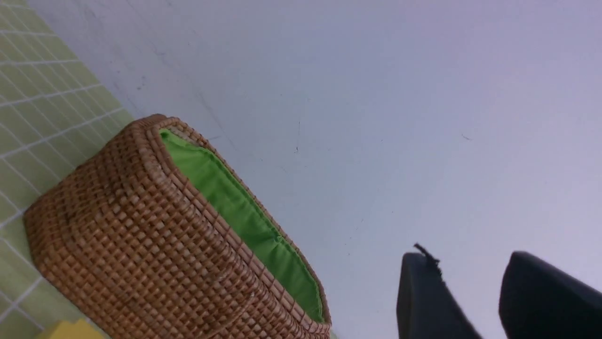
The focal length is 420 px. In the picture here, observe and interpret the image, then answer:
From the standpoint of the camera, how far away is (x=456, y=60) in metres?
0.635

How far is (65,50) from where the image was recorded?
2.111 feet

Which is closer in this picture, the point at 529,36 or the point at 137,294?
the point at 137,294

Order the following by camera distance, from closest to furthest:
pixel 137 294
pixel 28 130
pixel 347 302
pixel 137 294
pixel 28 130
pixel 347 302

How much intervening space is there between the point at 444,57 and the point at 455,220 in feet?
0.899

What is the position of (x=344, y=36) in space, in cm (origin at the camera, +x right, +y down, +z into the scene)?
(6.1, -20.6, 63.3)

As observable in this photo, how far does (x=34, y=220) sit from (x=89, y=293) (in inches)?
3.06

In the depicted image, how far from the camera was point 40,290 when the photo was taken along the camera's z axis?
313mm

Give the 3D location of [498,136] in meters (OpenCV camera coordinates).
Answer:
(0.307, -0.060, 0.673)

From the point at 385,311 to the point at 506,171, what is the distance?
330 millimetres

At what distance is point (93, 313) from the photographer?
320 mm

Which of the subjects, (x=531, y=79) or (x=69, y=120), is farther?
(x=531, y=79)

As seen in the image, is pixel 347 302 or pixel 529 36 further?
pixel 347 302

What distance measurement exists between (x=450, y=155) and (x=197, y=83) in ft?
1.387

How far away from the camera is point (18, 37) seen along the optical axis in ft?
1.772

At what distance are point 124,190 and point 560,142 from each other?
651 mm

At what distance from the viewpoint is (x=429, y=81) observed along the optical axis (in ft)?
2.123

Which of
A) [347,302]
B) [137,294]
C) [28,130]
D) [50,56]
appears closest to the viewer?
[137,294]

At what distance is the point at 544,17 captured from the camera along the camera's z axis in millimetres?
613

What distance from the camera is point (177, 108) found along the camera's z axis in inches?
27.56

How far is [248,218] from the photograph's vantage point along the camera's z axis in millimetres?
459

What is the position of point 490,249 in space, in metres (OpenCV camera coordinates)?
(0.325, 0.130, 0.745)

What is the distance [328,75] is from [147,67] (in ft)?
0.951
